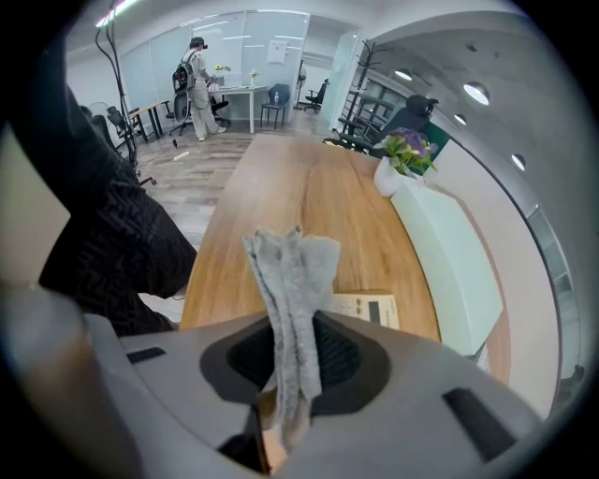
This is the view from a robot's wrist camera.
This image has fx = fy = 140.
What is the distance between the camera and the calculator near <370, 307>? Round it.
0.15 m
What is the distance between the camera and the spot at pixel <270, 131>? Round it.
2.14 m
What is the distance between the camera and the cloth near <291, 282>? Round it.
0.10 m
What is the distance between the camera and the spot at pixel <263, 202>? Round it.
0.22 m
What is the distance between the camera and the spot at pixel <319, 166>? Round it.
0.30 m
